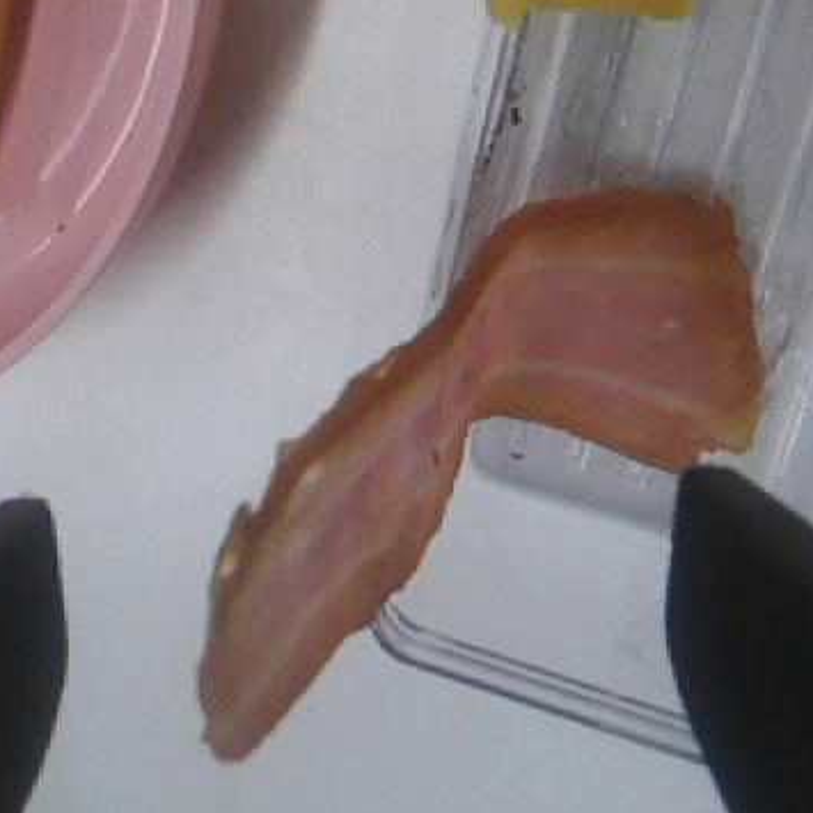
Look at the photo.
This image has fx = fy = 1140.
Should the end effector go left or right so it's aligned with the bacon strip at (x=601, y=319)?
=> right
